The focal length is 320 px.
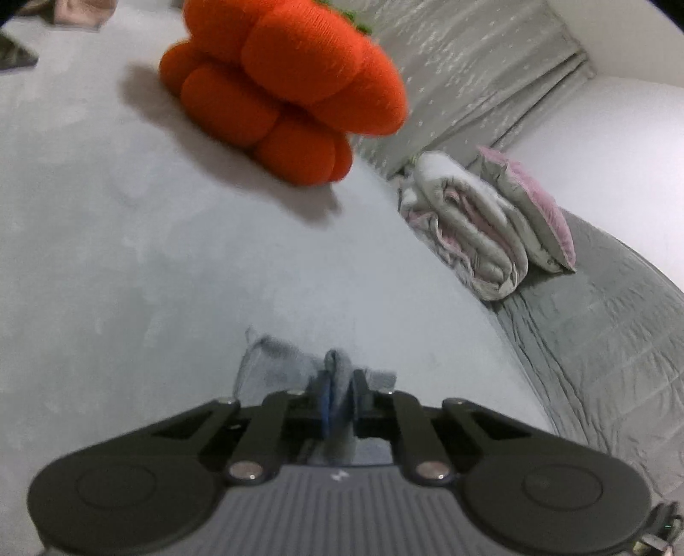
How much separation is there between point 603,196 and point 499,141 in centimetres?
110.2

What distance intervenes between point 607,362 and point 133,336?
1009 mm

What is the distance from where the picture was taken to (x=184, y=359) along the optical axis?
0.466 ft

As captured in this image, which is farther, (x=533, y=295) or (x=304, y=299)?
(x=533, y=295)

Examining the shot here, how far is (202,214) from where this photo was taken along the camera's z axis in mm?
225

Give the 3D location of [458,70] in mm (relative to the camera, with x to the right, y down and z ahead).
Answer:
(820, -1598, 1685)

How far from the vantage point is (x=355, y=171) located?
884mm

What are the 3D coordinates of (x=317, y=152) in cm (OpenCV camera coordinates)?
(-2.8, -19.6, 38.8)

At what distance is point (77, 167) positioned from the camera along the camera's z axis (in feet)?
0.47

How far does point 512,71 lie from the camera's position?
163.0 centimetres

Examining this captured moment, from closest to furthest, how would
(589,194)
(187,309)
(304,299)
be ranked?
(187,309)
(304,299)
(589,194)

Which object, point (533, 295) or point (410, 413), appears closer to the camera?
point (410, 413)

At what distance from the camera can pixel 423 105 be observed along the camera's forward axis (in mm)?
1853

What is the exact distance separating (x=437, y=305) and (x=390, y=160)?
1.84 metres

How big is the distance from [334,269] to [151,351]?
22.6cm

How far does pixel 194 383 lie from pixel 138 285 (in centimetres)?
6.0

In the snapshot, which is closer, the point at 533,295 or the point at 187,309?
the point at 187,309

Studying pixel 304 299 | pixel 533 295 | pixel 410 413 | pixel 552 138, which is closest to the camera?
pixel 410 413

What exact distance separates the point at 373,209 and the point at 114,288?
24.57 inches

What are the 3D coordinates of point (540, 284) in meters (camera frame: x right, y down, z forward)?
(0.741, -0.066, 1.019)

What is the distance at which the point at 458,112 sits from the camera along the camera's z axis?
1.86 metres

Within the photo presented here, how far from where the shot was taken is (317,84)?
27.8 centimetres

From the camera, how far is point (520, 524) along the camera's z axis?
39 mm
